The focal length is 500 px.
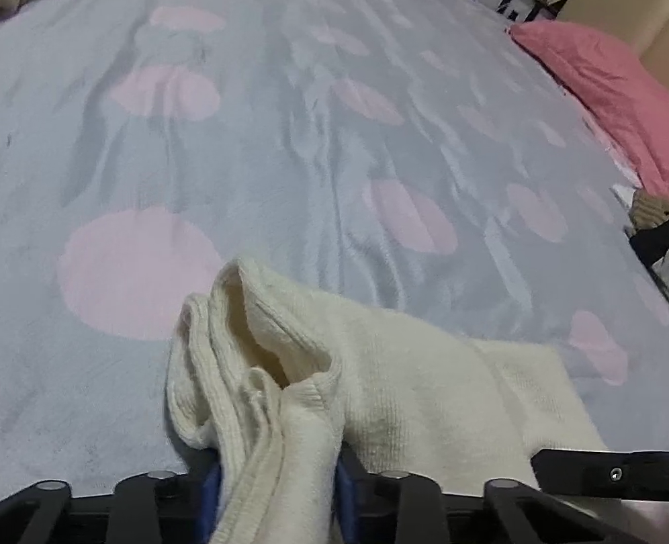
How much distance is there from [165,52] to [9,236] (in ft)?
0.692

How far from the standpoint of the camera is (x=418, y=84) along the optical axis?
1.711ft

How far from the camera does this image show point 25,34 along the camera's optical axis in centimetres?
27.9

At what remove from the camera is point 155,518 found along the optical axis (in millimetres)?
80

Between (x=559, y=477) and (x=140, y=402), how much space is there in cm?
16.7

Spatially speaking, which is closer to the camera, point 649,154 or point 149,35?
point 149,35

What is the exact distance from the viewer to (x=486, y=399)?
173 millimetres

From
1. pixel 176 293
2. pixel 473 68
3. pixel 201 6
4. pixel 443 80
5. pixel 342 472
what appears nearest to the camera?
pixel 342 472

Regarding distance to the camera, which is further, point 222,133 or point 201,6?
point 201,6

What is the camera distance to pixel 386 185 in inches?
12.93

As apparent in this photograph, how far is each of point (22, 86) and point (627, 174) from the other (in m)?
0.901

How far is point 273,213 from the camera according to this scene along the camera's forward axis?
256 millimetres

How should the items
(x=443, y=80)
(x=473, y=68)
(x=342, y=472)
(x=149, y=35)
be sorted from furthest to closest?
(x=473, y=68) > (x=443, y=80) > (x=149, y=35) > (x=342, y=472)

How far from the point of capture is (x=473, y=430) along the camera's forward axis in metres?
0.161

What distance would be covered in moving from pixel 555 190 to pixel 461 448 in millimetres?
433

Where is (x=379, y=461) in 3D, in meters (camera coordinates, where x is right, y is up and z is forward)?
(0.014, -0.056, 0.143)

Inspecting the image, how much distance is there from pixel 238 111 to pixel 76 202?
13.8cm

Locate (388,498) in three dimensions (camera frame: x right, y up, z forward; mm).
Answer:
(13, -50, 103)

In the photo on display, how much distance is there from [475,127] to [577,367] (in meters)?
0.300

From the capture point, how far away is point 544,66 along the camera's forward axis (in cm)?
111.4

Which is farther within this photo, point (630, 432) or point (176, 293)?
point (630, 432)

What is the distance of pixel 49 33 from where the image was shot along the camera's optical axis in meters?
0.291

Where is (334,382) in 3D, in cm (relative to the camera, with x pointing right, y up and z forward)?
(0.0, -3.1, 13.7)
